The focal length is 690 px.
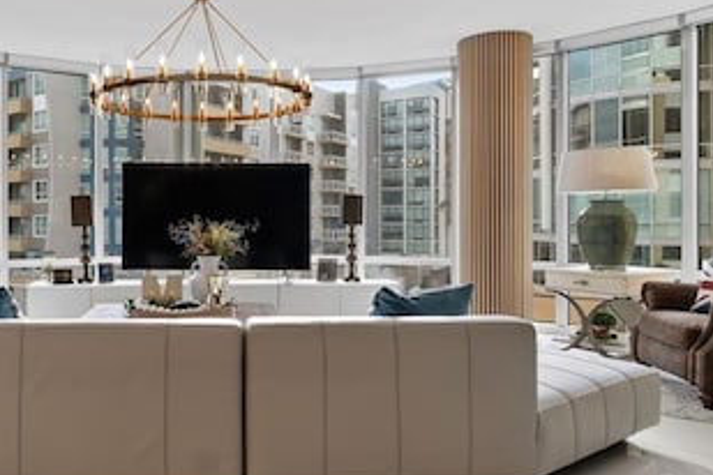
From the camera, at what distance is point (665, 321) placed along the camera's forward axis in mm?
4446

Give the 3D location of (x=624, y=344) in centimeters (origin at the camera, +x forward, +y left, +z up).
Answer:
(453, -156, -64)

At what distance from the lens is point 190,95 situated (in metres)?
6.81

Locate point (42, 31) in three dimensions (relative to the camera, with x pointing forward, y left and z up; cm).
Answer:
(515, 253, 166)

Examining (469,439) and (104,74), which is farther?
(104,74)

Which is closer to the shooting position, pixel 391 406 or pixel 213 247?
pixel 391 406

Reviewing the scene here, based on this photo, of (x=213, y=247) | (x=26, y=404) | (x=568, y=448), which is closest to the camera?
(x=26, y=404)

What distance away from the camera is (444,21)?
5.55 meters

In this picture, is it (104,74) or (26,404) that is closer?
(26,404)

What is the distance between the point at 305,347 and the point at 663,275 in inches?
159

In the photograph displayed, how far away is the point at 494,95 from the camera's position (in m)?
6.09

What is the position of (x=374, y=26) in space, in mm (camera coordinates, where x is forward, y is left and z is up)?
(5528, -114, 1680)

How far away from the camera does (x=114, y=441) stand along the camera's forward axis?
7.87 ft

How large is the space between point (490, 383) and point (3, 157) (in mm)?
5206

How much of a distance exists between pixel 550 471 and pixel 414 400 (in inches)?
24.5

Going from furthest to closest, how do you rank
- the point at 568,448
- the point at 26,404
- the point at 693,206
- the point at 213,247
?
1. the point at 693,206
2. the point at 213,247
3. the point at 568,448
4. the point at 26,404

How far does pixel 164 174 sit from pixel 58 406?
3.85 metres

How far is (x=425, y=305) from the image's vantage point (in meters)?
3.05

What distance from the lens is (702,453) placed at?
3413mm

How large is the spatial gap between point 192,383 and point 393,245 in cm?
484

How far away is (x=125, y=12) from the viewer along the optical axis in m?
4.78

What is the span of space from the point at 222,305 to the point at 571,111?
3909 millimetres

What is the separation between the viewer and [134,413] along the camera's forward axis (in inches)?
94.6
